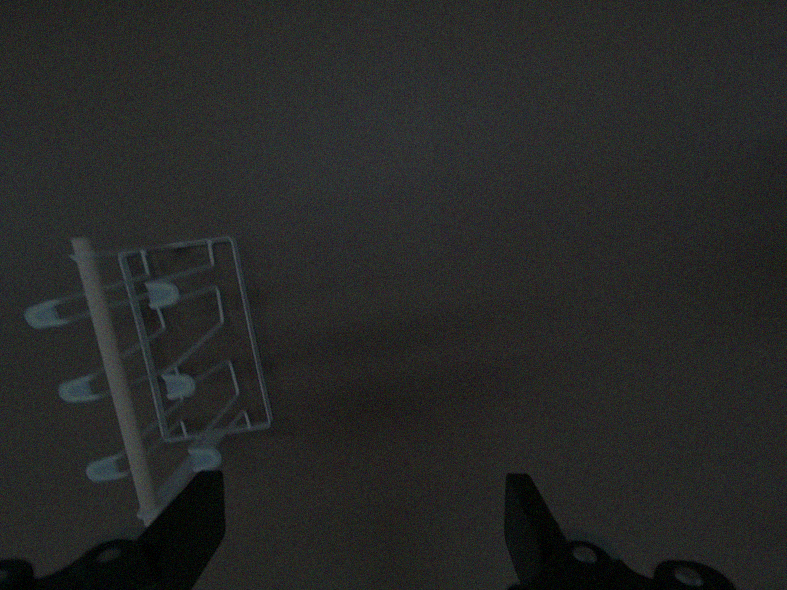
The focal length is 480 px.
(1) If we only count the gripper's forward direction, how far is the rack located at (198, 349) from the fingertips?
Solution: 38.9 centimetres
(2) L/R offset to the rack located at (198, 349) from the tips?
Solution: 22.3 centimetres to the left
